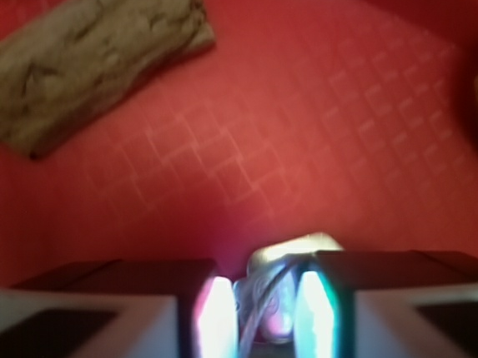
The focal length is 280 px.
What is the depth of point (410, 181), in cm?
7.9
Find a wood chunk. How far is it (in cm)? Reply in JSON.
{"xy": [72, 62], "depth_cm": 5.2}
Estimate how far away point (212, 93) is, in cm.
7.0
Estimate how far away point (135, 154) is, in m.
0.065
